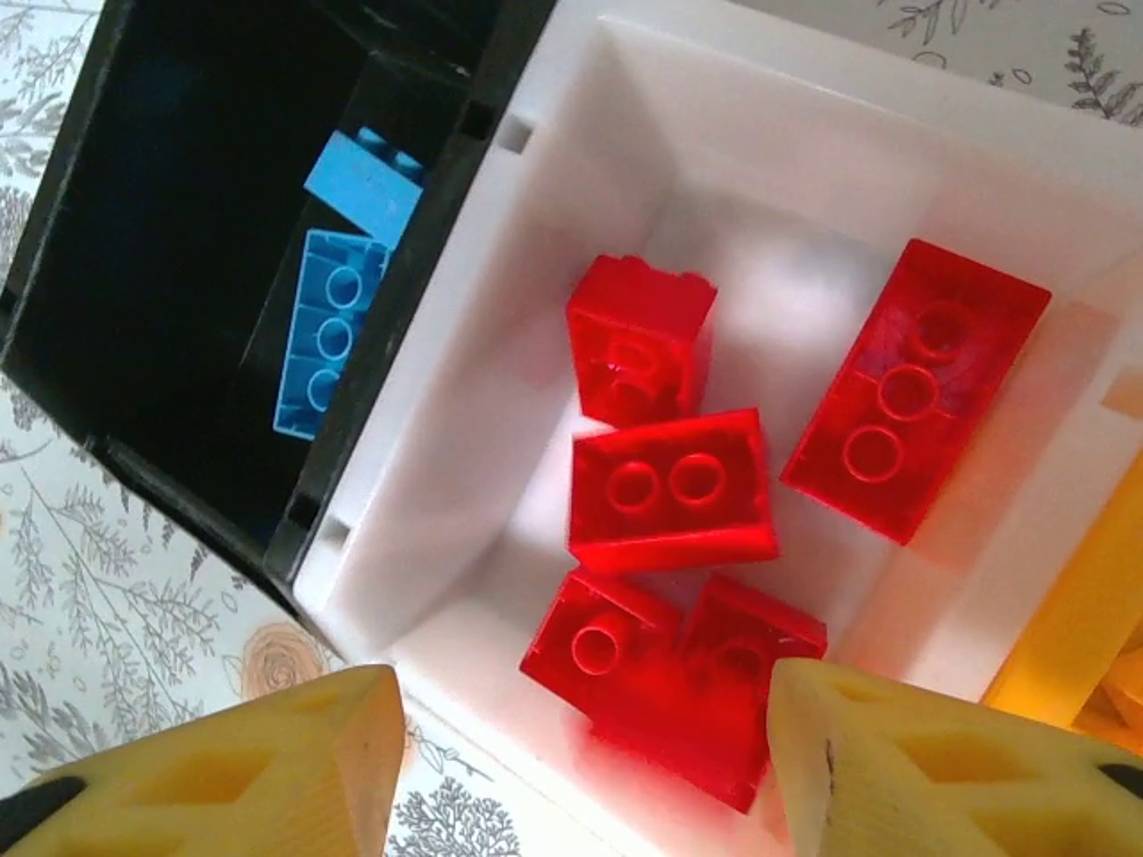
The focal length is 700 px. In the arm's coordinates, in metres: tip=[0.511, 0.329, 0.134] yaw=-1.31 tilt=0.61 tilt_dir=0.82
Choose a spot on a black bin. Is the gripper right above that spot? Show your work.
Black bin: at (161, 268)
Spot straight below the gripper: (702, 592)
Error right in the picture ≈ -0.153 m
Error up in the picture ≈ 0.093 m
Picture right, in the arm's axes = (cos(yaw), sin(yaw)) = (cos(-1.31), sin(-1.31)) = (0.258, -0.966)
Picture up, in the arm's axes = (-sin(yaw), cos(yaw)) = (0.966, 0.258)
Move = error right × picture right + error up × picture up = -0.153 × (0.258, -0.966) + 0.093 × (0.966, 0.258) = (0.050, 0.172) m
Goal = tip + move = (0.511, 0.329) + (0.050, 0.172) = (0.561, 0.501) m
Distance to move = √(0.050² + 0.172²) = 0.179 m
Lined up (within 0.02 m)? 0.179 ≥ 0.02, so no
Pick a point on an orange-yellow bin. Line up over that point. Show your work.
Orange-yellow bin: at (1081, 625)
Spot straight below the gripper: (702, 592)
Error right in the picture ≈ 0.066 m
Error up in the picture ≈ 0.006 m (measured in the arm's xy plane; from this camera angle, the point appears below the landing spot)
Picture right, in the arm's axes = (cos(yaw), sin(yaw)) = (cos(-1.31), sin(-1.31)) = (0.258, -0.966)
Picture up, in the arm's axes = (-sin(yaw), cos(yaw)) = (0.966, 0.258)
Move = error right × picture right + error up × picture up = 0.066 × (0.258, -0.966) + 0.006 × (0.966, 0.258) = (0.023, -0.062) m
Goal = tip + move = (0.511, 0.329) + (0.023, -0.062) = (0.534, 0.267) m
Distance to move = √(0.023² + (-0.062)²) = 0.066 m
Lined up to begin with (within 0.02 m)? 0.066 ≥ 0.02, so no
